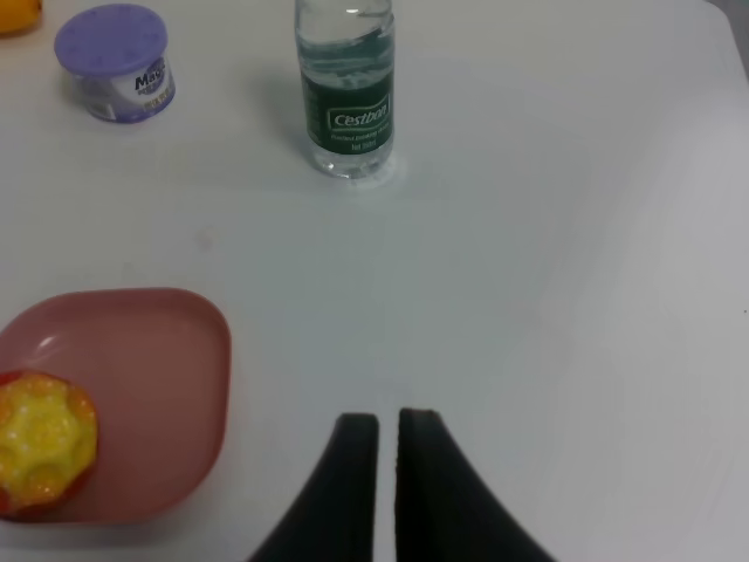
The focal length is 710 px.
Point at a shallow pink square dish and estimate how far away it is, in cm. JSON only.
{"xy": [174, 351], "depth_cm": 39.8}
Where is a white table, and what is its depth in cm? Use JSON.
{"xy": [561, 292], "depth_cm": 42.9}
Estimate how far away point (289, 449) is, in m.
0.365
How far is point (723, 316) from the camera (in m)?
0.421
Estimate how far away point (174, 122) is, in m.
0.513
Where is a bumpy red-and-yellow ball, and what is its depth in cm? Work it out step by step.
Position in the image: (41, 438)
Endpoints: (49, 375), (49, 508)
Span in pixels = 508 - 375 = 133 px
True span ≈ 6.0 cm
Distance from the camera = focal length × true span / span in pixels = 710 × 6.0 / 133 = 32.0 cm
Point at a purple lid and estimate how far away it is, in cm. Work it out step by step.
Position in the image: (112, 57)
Endpoints: (55, 40), (166, 40)
Span in pixels = 166 - 55 = 111 px
True span ≈ 7.1 cm
Distance from the camera = focal length × true span / span in pixels = 710 × 7.1 / 111 = 45.4 cm
